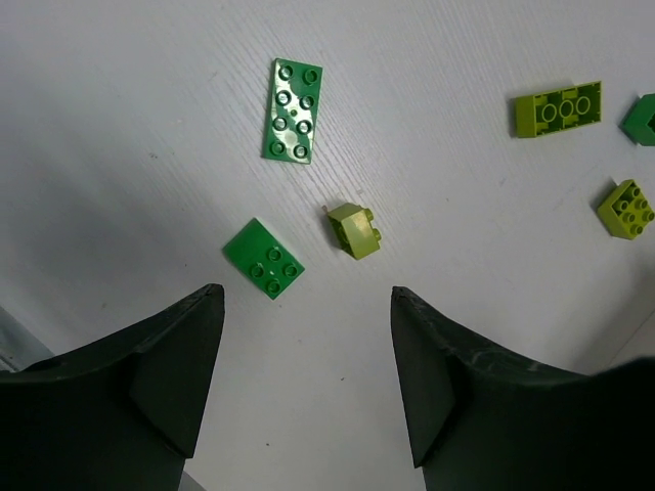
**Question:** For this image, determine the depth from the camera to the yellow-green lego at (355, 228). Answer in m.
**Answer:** 0.271 m

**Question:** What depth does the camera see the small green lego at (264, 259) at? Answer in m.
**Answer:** 0.270 m

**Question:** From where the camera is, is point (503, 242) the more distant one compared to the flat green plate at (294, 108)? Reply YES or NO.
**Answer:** YES

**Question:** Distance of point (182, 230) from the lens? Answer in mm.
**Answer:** 270 mm

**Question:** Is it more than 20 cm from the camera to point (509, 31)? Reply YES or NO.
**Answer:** YES

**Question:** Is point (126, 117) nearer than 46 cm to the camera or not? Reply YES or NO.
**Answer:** YES

